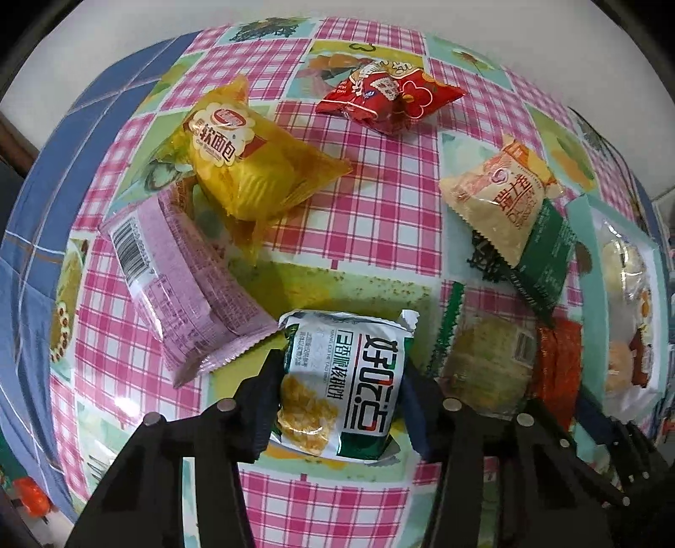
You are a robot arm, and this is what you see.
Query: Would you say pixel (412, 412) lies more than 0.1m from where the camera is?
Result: nope
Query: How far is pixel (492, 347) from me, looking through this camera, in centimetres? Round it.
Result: Its depth is about 11cm.
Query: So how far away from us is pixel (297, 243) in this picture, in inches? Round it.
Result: Around 6in.
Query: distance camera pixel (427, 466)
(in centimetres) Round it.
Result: 12cm or so.
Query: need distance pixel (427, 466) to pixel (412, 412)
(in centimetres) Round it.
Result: That's roughly 7cm.
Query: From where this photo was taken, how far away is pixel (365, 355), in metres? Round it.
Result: 0.10m, roughly.
